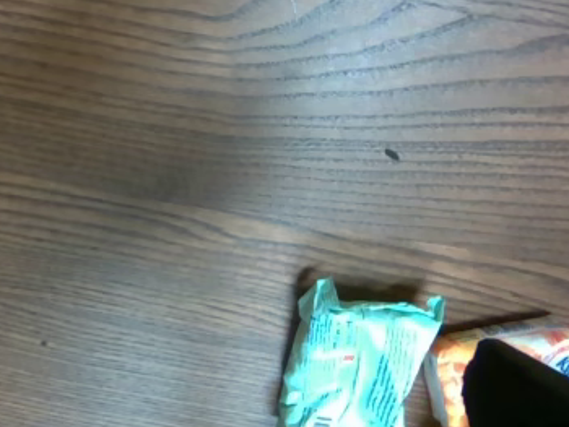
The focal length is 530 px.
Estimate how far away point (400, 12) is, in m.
0.258
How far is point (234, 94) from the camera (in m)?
0.268
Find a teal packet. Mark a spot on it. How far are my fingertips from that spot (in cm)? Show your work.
Where the fingertips would meet: pixel (203, 363), depth ≈ 9.5 cm
Teal packet: pixel (363, 340), depth ≈ 26.5 cm
Forward = object depth - fingertip depth = 26.5 - 9.5 = 17.0 cm
Right of the fingertips ≈ 7.9 cm
Down from the fingertips ≈ 4.8 cm
Straight-line distance = sqrt(forward^2 + right^2 + down^2) = sqrt(17.0^2 + 7.9^2 + 4.8^2) = 19.4 cm
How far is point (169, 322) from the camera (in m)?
0.298
